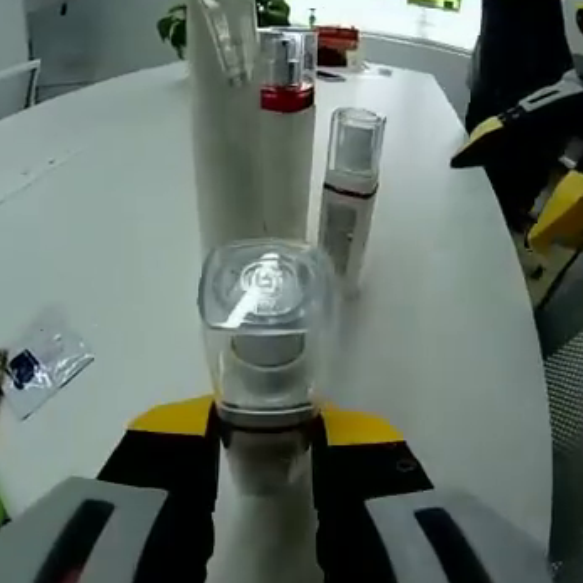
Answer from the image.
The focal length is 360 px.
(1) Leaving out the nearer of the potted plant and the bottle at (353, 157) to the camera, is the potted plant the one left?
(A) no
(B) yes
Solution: (B) yes
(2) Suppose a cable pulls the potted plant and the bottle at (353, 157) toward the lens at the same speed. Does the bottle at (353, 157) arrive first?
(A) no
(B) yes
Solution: (B) yes
